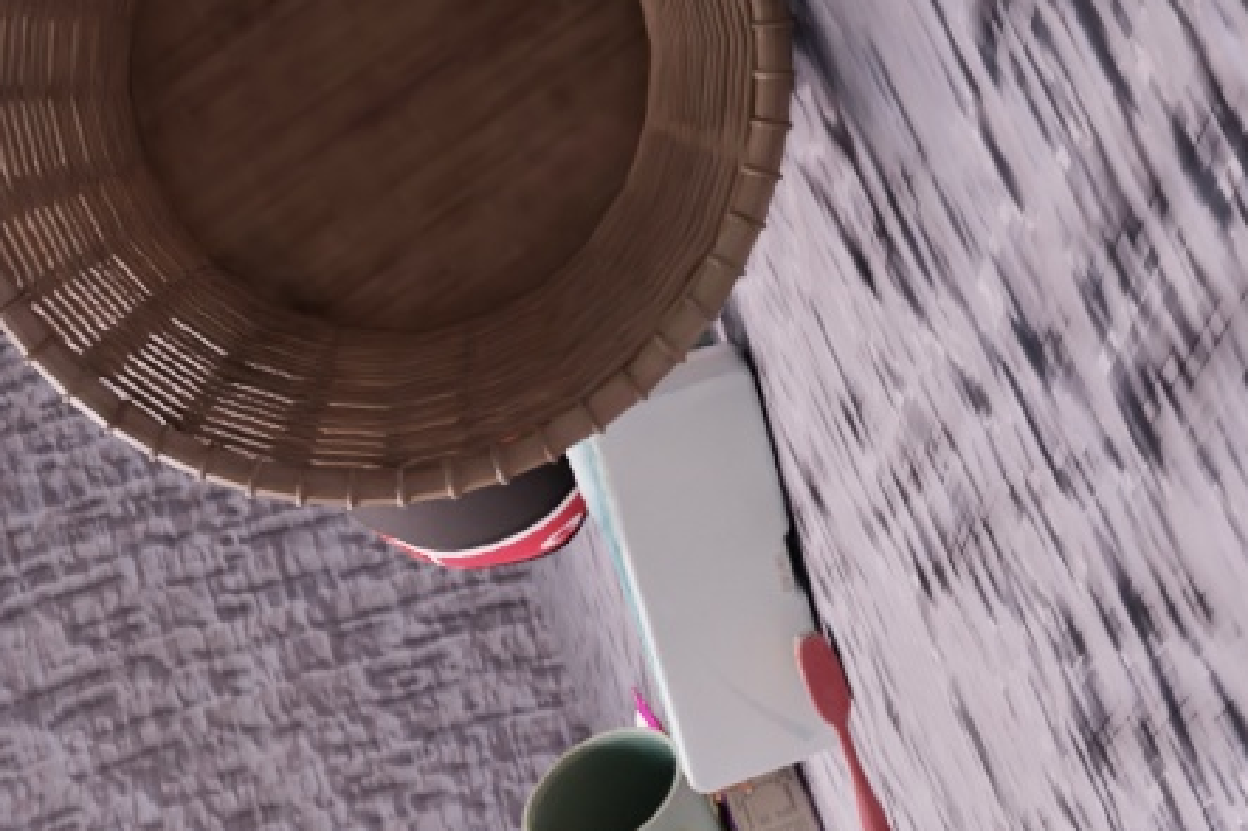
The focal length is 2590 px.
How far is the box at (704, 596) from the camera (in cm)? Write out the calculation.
Endpoints: (669, 373), (804, 764)
Real size: about 16.1 cm
Apparent size = sqrt((804 - 669)^2 + (764 - 373)^2) = 414 px
Depth = focal length * real size / apparent size = 2590 * 16.1 / 414 = 100.7 cm
